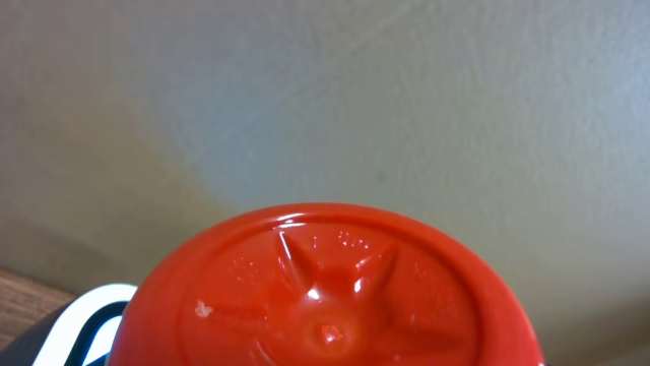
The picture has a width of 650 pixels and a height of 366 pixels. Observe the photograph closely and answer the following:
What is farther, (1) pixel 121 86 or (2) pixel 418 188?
(2) pixel 418 188

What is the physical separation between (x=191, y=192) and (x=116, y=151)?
0.138 ft

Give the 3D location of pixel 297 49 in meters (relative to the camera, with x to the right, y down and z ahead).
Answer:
(-0.011, -0.060, 0.148)

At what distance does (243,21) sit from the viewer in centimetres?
13.7

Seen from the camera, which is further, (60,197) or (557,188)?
(557,188)

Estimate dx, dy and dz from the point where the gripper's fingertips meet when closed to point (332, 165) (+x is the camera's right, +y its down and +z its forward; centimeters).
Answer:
(0.6, -4.5, 9.8)

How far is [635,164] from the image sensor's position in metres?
0.256

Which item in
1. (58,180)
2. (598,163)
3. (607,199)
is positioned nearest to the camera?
(58,180)

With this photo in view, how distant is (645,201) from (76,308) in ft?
1.391

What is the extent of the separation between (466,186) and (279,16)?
166mm

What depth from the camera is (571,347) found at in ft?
1.681

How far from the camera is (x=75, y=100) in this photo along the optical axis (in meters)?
0.142

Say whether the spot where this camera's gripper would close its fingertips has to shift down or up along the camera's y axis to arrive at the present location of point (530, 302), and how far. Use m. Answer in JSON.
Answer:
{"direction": "down", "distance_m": 0.105}

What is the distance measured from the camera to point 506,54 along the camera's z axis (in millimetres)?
172

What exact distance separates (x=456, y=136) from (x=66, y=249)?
0.240 m

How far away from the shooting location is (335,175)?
0.651ft

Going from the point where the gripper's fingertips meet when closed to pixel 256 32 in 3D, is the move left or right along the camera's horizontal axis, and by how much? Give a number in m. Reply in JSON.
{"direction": "left", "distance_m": 0.028}

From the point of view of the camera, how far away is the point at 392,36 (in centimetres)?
15.4

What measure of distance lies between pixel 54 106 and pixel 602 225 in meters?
0.418

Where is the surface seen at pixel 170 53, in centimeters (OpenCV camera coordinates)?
(-6.4, -5.4, 13.8)

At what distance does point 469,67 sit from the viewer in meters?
0.172

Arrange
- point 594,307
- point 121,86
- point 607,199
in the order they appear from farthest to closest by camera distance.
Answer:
point 594,307 > point 607,199 > point 121,86

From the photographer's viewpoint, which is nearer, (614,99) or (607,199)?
(614,99)

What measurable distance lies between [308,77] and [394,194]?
0.101 metres

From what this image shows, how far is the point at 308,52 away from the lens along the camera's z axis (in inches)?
5.91

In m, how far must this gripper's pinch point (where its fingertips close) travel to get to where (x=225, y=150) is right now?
0.106

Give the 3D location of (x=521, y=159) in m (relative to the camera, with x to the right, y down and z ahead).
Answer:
(0.137, -0.016, 0.224)
